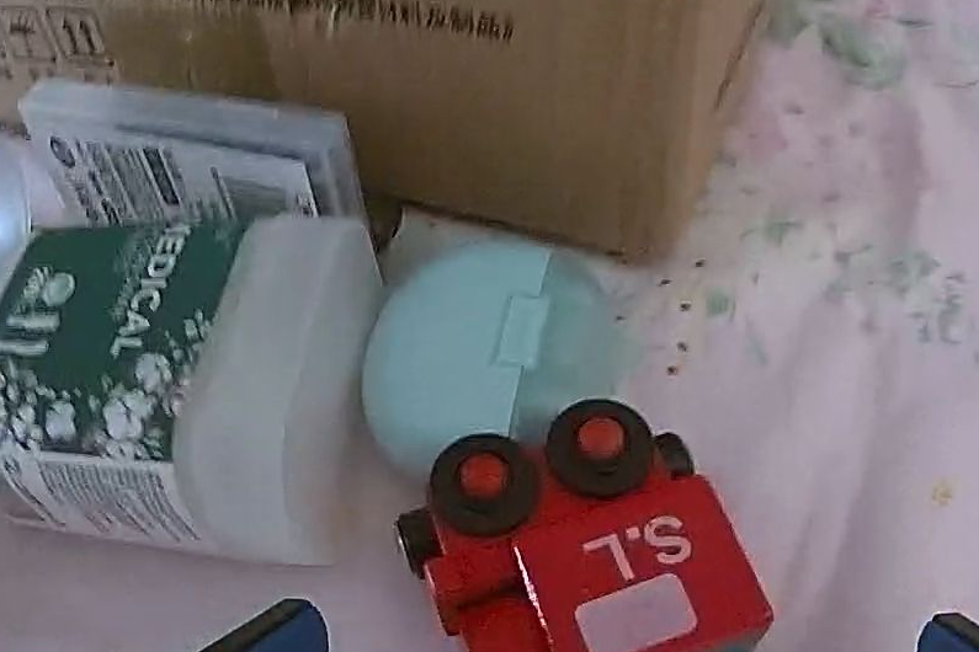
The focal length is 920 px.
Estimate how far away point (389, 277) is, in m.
0.21
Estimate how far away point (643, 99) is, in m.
0.17
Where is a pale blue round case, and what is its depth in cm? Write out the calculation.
Position in the image: (491, 353)
Opposite edges: (360, 393), (608, 298)
Size in the image = √((608 − 360)² + (393 − 298)²) = 266 px
Real size ≈ 5.5 cm
Distance from the camera = focal length × real size ÷ size in the image = 920 × 5.5 ÷ 266 = 19.0 cm
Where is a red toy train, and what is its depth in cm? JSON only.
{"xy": [596, 568], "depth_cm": 14.7}
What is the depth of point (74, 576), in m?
0.17
